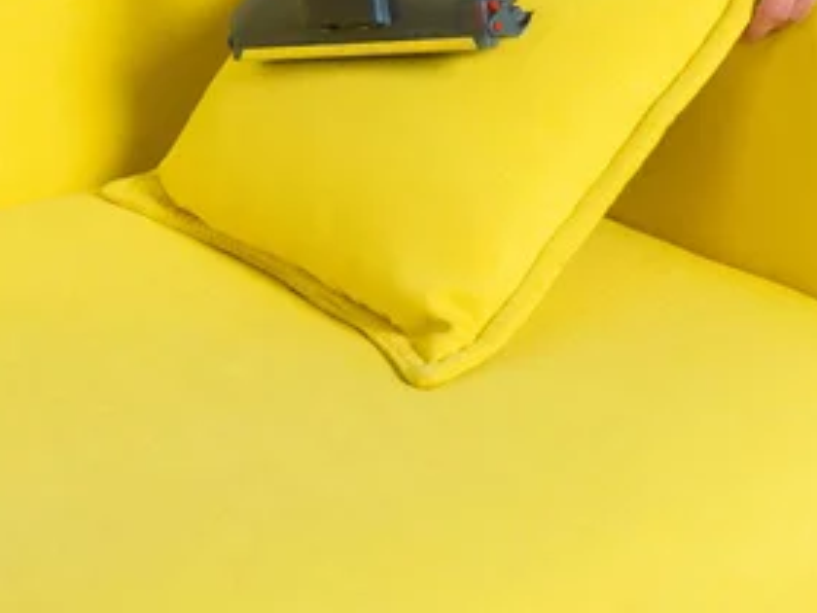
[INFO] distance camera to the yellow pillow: 2.06 m
